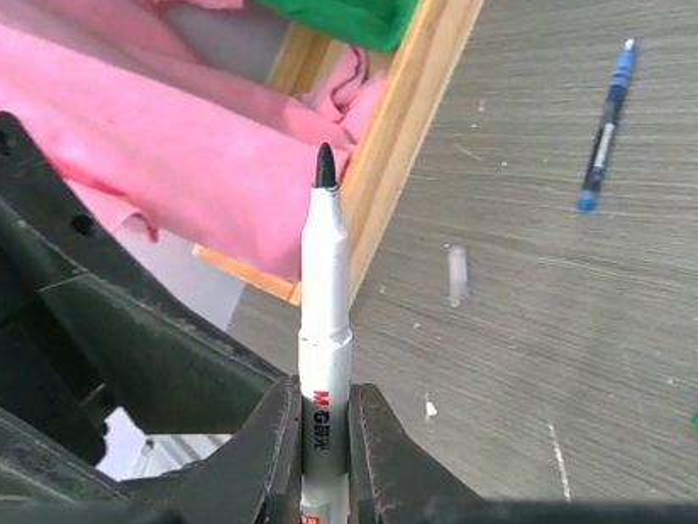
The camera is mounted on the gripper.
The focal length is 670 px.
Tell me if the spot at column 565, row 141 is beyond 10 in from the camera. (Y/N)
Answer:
Y
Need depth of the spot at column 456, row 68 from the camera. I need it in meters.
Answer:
About 0.581 m from the camera.
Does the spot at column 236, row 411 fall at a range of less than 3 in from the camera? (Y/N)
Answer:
N
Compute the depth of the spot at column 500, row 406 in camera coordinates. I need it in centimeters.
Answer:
Close to 42.2 cm.
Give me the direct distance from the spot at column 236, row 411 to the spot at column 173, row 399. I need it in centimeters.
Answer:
It's about 2.2 cm.
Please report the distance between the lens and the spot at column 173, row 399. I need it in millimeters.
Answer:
Its depth is about 177 mm.
